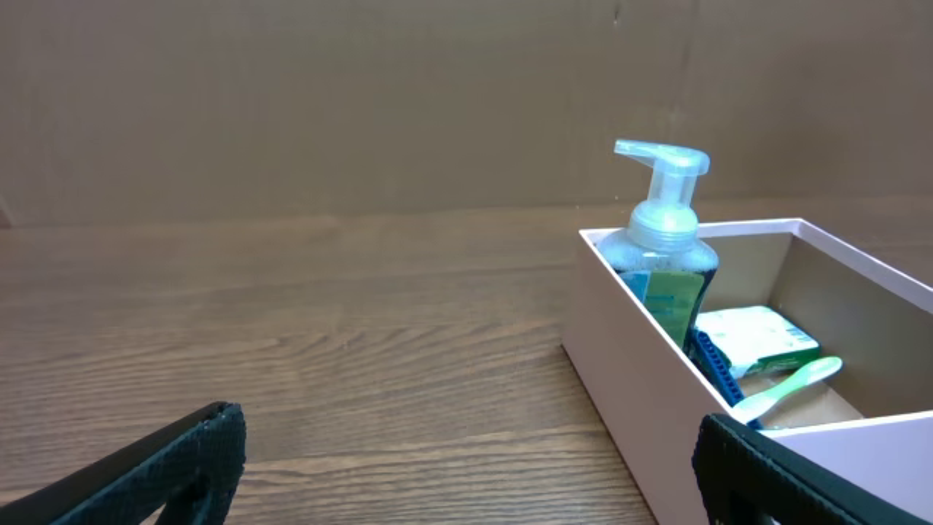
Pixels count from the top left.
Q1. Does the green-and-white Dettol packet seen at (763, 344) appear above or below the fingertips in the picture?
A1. above

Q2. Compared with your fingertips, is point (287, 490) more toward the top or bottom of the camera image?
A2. bottom

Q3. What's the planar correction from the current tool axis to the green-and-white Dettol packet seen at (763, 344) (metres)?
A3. right 0.22 metres, down 0.14 metres

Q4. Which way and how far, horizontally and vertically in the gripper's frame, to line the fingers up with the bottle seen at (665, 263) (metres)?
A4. right 0.13 metres, down 0.06 metres

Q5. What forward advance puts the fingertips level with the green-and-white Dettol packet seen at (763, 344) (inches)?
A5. 9 inches

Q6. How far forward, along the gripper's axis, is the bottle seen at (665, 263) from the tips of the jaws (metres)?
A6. 0.20 metres

